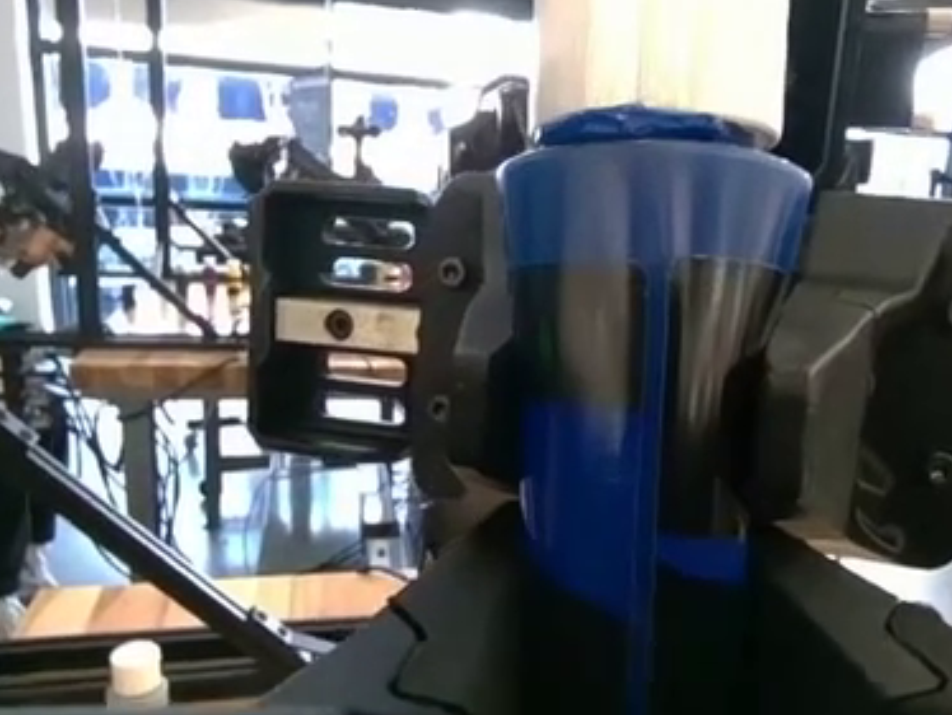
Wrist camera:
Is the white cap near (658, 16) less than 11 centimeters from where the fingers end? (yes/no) Yes
